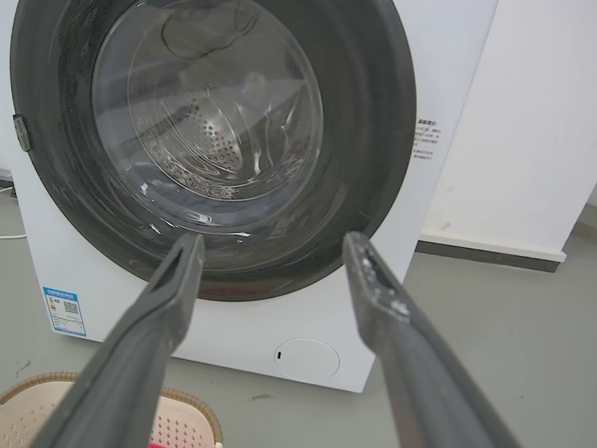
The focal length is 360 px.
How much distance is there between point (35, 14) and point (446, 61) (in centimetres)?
46.7

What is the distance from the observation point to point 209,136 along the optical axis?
0.496 m

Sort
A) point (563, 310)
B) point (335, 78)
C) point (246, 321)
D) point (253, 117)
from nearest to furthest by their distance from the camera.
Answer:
point (335, 78) → point (253, 117) → point (246, 321) → point (563, 310)

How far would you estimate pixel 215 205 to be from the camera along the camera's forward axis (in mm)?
524

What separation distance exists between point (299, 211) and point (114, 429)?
415mm

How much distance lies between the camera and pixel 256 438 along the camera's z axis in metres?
0.592

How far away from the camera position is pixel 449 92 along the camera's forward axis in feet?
1.352

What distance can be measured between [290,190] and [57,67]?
328 millimetres

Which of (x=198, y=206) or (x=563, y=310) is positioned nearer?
(x=198, y=206)

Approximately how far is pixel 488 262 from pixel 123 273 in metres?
1.080

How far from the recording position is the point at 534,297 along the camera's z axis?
104.7 centimetres

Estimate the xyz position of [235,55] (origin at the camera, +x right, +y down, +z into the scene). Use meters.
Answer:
(-0.077, -0.208, 0.436)

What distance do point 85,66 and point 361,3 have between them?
33.5 centimetres

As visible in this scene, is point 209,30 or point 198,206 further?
point 198,206

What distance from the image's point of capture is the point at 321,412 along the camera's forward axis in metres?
0.651

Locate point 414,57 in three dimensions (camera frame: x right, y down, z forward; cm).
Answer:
(12.4, -18.1, 39.8)

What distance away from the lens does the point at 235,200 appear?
1.707ft

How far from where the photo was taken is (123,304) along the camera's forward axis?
61.3 cm

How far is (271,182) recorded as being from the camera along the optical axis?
501 millimetres

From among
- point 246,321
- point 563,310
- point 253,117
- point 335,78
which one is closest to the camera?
point 335,78

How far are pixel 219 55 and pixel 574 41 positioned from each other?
2.928ft

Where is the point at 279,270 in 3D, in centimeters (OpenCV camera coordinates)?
(-2.7, 6.5, 49.9)

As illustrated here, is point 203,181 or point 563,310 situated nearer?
point 203,181
